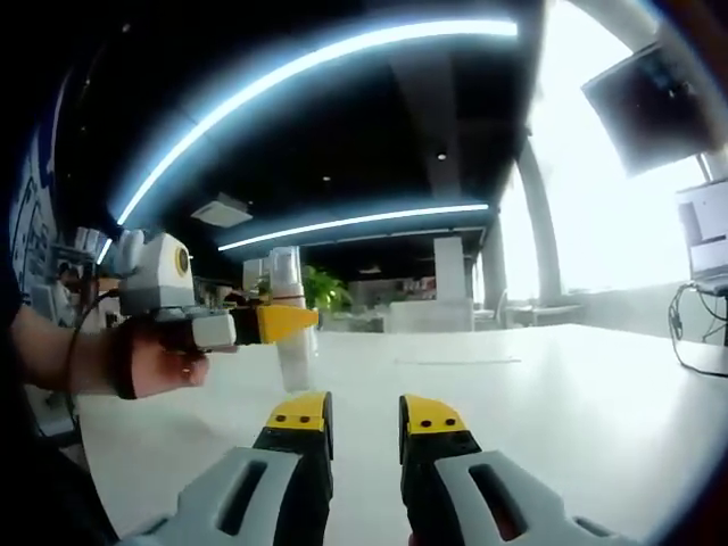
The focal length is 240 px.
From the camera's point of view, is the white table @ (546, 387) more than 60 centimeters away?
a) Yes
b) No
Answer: b
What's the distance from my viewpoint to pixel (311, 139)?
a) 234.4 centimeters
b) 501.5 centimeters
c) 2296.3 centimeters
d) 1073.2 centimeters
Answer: a
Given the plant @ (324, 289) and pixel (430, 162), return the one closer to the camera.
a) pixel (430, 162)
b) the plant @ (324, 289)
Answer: b
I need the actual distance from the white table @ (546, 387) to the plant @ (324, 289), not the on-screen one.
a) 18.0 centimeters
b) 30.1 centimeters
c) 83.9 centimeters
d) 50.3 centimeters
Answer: c
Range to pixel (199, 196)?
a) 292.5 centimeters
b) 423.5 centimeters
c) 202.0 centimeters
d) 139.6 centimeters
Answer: a
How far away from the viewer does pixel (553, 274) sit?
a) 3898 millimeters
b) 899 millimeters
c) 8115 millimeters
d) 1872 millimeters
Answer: d
